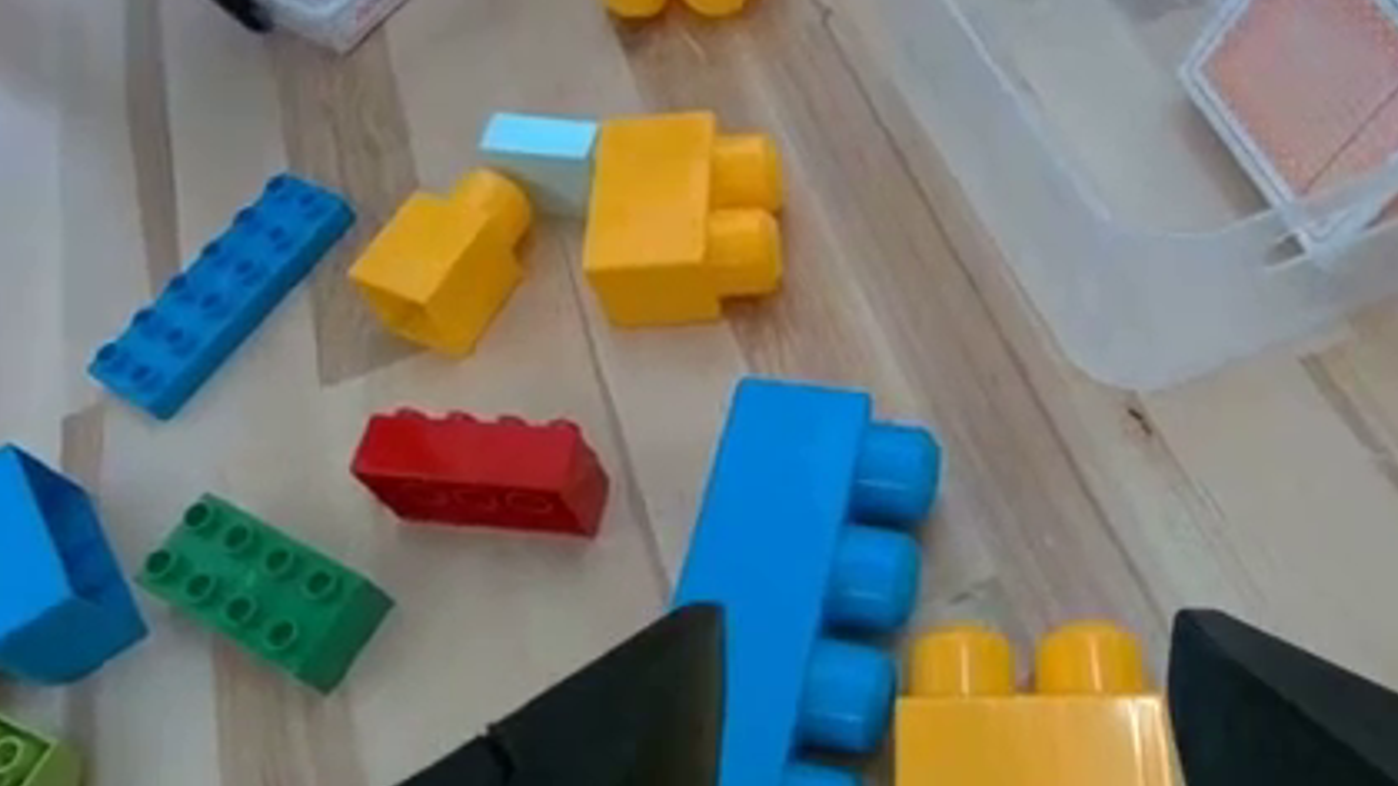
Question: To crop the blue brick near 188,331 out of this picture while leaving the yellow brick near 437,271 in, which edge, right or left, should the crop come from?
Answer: left

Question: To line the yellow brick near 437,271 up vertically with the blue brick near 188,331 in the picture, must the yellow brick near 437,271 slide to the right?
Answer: no

